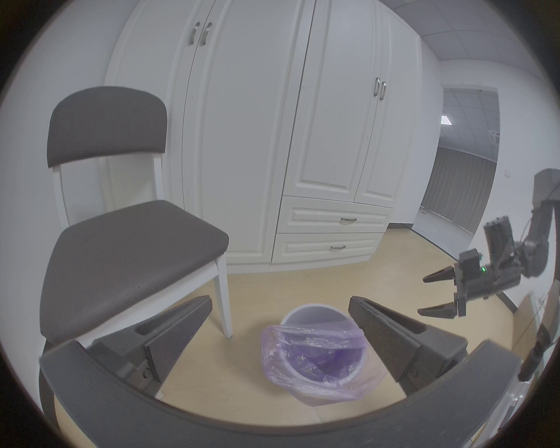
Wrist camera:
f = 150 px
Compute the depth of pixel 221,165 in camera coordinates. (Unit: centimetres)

51.5

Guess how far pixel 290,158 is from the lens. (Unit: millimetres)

568

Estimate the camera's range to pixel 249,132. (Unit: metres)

0.485

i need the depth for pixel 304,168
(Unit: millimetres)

602

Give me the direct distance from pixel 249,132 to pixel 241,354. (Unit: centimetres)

78.6

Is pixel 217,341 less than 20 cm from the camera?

no

